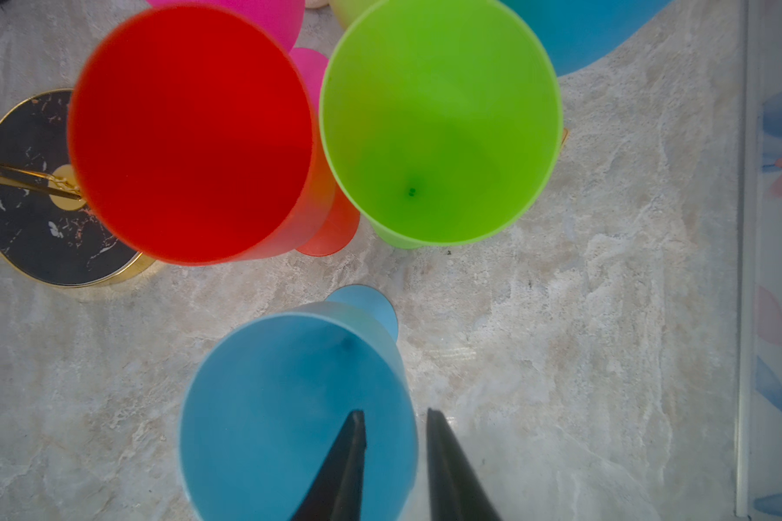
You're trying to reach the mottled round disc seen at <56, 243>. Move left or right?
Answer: From what I can see, left.
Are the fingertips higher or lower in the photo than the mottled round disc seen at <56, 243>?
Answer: The fingertips are lower in the photo.
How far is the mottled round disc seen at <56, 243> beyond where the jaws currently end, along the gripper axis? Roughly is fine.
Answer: The mottled round disc seen at <56, 243>: 6 in.
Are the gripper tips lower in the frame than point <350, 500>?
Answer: No.
